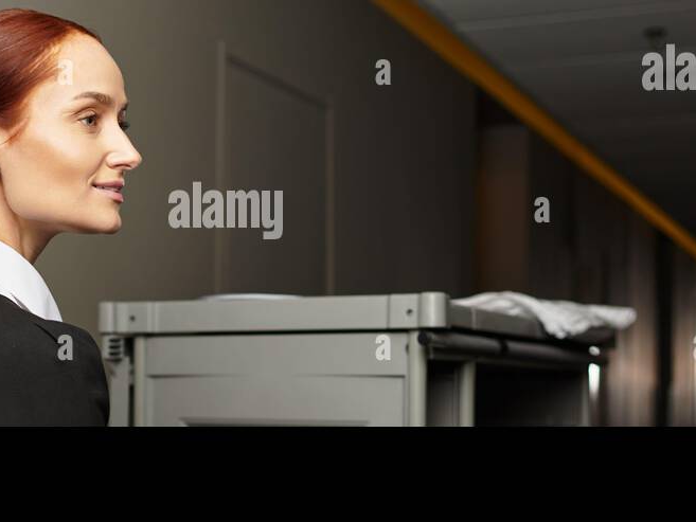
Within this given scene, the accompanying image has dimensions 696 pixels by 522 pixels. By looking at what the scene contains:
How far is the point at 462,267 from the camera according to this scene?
4.80 m

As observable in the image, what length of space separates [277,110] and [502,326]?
124 centimetres

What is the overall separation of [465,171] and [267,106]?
1.81 meters

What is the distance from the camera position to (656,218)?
9.05m

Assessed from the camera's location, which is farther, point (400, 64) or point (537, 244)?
point (537, 244)

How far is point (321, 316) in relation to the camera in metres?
2.06

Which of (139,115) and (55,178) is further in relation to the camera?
(139,115)

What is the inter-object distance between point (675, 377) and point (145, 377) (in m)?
7.41

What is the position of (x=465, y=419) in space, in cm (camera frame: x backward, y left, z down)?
(-216, -20, 27)

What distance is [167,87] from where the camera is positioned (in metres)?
2.73

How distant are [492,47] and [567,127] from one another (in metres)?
1.47

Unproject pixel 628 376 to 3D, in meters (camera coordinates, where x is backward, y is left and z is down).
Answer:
(-7.56, -1.65, 0.68)

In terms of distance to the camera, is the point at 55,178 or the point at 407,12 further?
the point at 407,12

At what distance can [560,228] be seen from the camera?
20.1ft

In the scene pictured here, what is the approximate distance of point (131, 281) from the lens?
8.58ft

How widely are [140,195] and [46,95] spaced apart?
1440 mm

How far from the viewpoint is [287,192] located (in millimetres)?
3291

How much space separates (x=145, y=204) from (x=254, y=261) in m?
0.57

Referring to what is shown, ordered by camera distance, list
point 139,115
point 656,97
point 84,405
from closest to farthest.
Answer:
1. point 84,405
2. point 139,115
3. point 656,97

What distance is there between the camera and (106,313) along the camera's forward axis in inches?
87.8

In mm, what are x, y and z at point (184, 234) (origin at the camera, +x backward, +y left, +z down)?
(-2821, 371, -60)

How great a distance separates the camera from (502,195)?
17.8 ft

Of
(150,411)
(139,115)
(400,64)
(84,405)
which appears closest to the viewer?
(84,405)
